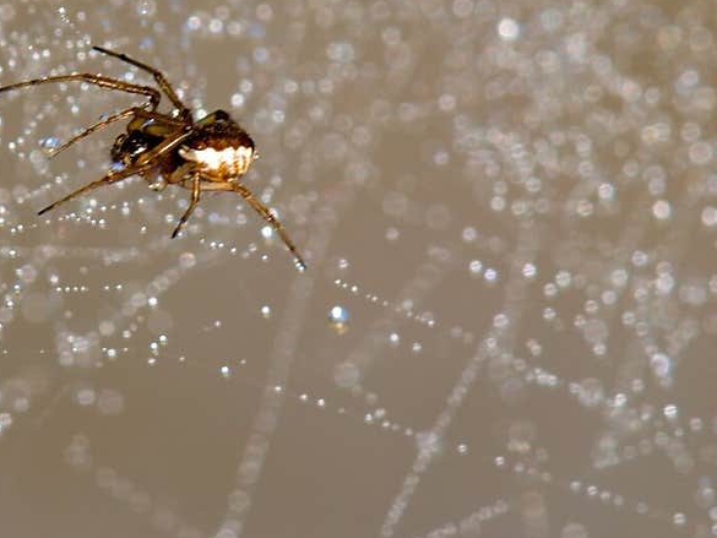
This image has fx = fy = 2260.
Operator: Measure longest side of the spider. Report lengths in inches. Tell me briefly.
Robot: The true length of the spider, not its pixel size, is 0.5 in.
